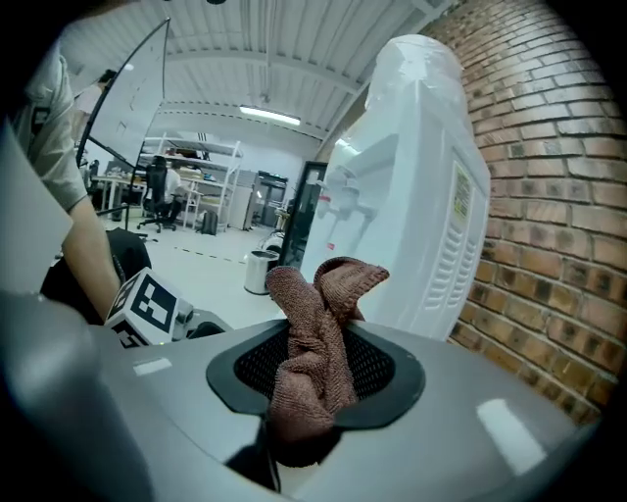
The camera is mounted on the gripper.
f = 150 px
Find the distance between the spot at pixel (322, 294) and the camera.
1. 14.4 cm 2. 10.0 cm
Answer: 2.
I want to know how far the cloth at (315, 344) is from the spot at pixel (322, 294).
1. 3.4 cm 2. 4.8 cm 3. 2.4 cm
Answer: 1.
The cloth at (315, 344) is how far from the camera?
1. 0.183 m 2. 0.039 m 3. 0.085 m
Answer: 3.
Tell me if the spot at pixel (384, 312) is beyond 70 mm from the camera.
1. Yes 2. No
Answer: 1.
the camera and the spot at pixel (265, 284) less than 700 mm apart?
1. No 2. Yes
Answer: 1.
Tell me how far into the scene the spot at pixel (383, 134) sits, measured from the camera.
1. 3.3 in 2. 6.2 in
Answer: 2.
